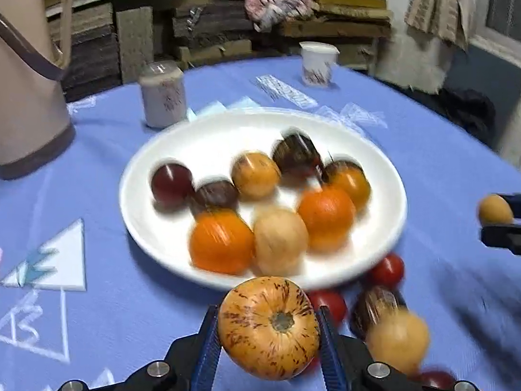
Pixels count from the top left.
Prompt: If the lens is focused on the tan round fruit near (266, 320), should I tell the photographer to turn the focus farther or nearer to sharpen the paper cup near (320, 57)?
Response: farther

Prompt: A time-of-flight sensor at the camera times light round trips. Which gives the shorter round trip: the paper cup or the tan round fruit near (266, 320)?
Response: the tan round fruit

